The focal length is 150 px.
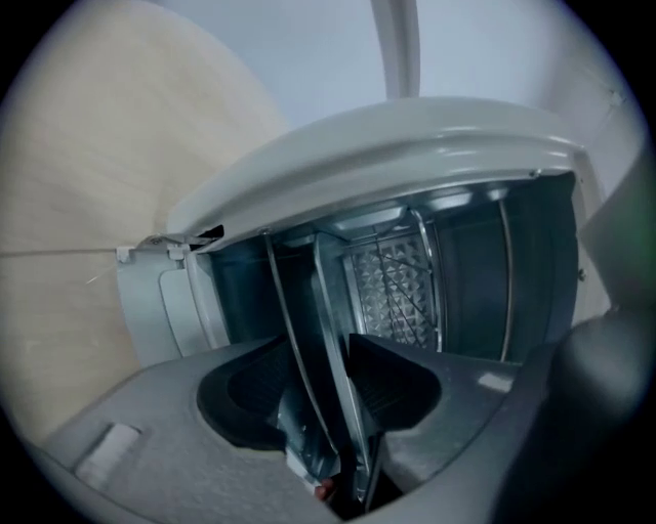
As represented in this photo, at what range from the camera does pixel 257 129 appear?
21.2 centimetres

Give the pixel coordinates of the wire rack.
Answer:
(281, 298)

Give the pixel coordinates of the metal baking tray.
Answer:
[335, 360]
